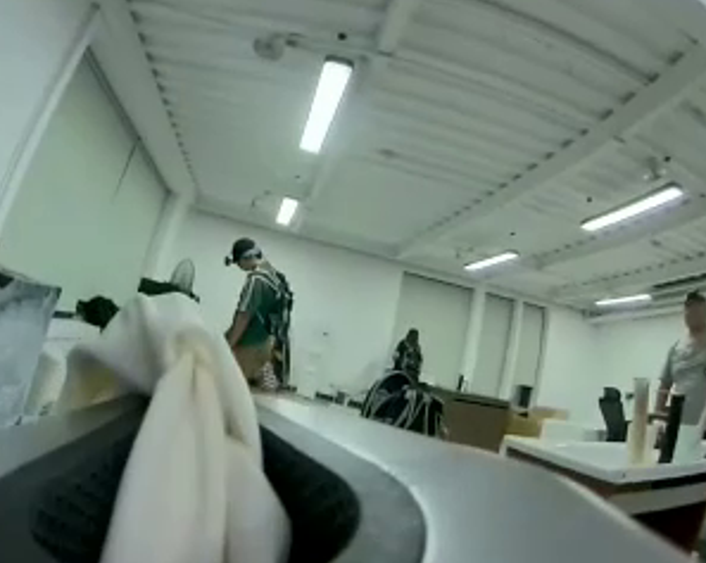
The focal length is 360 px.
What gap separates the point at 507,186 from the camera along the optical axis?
407.5 centimetres

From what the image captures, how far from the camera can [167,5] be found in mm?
1911

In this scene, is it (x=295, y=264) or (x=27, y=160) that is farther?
(x=295, y=264)

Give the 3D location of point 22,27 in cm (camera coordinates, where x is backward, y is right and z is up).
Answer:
(-104.1, -162.7, 136.4)

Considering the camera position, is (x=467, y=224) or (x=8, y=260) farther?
(x=467, y=224)

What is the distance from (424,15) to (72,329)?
4076 millimetres

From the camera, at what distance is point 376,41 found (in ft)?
7.12

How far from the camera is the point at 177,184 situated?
468.9 centimetres

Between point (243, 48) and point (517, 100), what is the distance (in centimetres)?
220.3

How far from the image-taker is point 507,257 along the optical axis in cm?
550.2

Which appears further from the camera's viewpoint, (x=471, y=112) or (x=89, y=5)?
(x=471, y=112)

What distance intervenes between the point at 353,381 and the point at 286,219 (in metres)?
2.68

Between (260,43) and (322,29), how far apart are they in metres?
0.55

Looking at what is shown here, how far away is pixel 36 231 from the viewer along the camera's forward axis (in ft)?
6.39

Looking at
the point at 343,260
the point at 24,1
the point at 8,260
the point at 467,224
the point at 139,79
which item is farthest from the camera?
the point at 343,260

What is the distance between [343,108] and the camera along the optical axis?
3008mm

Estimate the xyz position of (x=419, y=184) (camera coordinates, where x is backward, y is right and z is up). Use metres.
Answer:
(-4.385, 0.818, 1.119)

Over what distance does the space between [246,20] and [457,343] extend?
5.60 metres

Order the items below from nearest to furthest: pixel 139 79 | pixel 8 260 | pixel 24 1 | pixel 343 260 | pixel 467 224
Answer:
pixel 24 1 → pixel 8 260 → pixel 139 79 → pixel 467 224 → pixel 343 260

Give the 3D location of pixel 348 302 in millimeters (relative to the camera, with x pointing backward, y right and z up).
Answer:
(-5842, -67, -332)

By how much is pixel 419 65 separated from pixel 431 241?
3.25 m

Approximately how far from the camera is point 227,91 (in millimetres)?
2969

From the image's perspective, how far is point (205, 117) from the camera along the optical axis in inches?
135.40
